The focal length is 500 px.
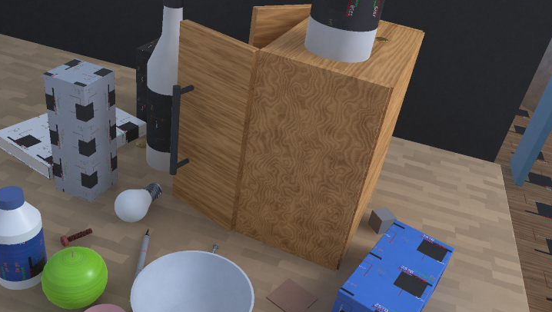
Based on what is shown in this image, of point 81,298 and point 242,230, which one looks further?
point 242,230

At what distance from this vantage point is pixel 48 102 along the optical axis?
0.718 metres

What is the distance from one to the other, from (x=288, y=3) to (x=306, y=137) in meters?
0.582

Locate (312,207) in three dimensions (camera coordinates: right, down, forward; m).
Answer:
(0.051, 0.072, 0.703)

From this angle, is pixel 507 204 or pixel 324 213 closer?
pixel 324 213

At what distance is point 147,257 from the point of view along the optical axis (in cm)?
70.8

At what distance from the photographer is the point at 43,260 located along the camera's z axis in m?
0.636

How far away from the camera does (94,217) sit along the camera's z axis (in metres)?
0.760

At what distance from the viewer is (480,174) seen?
104.4cm

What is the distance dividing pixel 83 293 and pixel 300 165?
315 mm

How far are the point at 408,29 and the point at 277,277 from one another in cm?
43.3

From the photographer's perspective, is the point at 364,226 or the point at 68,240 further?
the point at 364,226

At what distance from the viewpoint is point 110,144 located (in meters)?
0.788

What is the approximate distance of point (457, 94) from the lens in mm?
1138

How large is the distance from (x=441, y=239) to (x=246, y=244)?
0.333 meters

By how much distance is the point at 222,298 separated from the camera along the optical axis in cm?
65.0

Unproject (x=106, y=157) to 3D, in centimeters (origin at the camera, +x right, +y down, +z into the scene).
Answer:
(-26.8, 0.2, 78.8)
